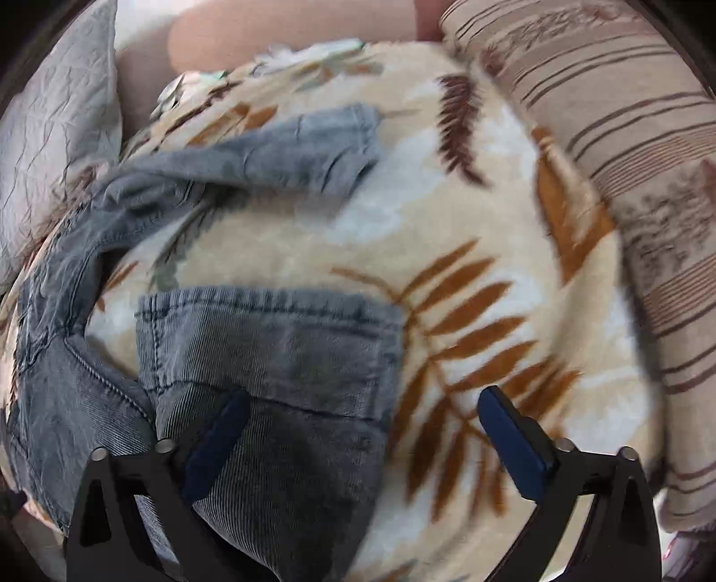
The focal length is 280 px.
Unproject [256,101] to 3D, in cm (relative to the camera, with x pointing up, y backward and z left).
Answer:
(24.3, -24.2, 12.5)

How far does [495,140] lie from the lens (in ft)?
0.61

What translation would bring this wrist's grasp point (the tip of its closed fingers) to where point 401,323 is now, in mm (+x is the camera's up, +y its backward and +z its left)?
(28, -1, -17)

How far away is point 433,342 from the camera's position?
5.26 inches

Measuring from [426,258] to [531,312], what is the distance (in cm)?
6.8

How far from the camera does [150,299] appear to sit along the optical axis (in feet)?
0.46

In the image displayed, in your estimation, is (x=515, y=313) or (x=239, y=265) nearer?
(x=515, y=313)

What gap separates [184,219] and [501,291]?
0.757ft

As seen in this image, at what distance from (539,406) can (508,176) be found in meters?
0.16

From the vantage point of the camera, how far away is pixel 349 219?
167mm

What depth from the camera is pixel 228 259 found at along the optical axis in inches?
6.45

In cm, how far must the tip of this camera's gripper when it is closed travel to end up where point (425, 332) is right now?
3.9

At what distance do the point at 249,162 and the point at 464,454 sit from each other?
18.4 cm

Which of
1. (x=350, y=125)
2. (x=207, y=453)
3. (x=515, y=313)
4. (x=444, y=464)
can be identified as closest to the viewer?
(x=207, y=453)

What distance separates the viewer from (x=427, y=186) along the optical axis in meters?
0.17

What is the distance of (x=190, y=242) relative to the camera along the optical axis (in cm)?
17.0

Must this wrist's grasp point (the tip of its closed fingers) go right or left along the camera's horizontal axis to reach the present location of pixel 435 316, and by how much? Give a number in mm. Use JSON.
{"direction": "right", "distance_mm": 36}

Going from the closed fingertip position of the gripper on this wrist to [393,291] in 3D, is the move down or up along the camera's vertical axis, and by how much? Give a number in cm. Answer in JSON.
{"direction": "up", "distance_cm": 4.4}

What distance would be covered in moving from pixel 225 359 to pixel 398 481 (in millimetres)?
104

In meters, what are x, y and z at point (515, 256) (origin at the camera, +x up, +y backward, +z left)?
(0.030, -0.144, -0.091)

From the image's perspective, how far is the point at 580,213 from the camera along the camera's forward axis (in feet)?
0.47

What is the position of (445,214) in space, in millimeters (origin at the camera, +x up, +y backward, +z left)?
(58, -161, -52)

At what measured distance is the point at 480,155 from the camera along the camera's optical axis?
18.0 cm

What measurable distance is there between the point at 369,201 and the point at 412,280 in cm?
6.4

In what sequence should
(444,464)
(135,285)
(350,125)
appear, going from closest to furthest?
1. (444,464)
2. (135,285)
3. (350,125)

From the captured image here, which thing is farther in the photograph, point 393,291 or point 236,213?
point 236,213
